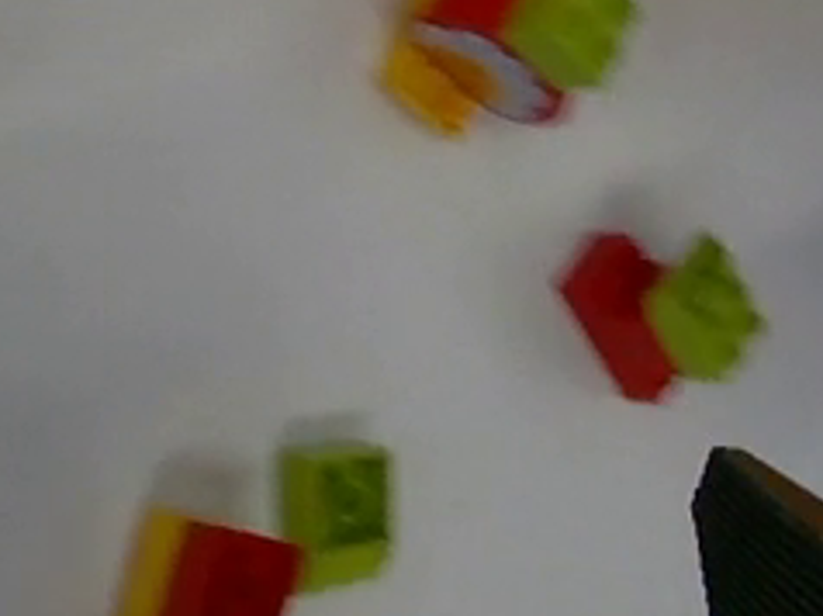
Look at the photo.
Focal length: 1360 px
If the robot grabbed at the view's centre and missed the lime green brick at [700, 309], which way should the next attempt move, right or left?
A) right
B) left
A
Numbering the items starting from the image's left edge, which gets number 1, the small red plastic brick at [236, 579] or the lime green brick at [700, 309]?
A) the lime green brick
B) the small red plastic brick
B
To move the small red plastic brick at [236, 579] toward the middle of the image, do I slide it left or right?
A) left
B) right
B
